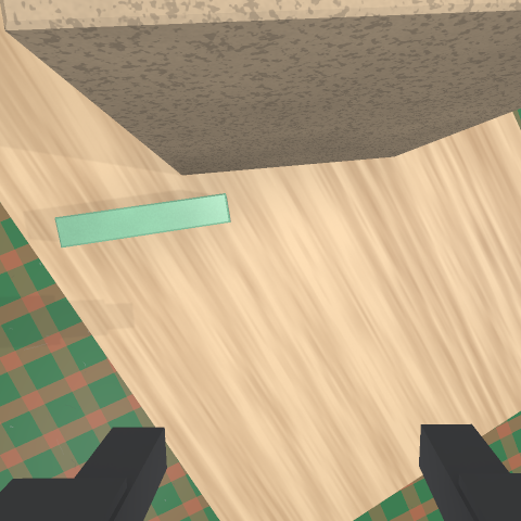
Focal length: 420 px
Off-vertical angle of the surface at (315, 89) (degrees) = 0°
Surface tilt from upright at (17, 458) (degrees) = 90°
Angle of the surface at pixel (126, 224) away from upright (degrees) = 90°
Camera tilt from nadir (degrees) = 7°
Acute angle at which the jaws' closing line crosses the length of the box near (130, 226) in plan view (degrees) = 8°
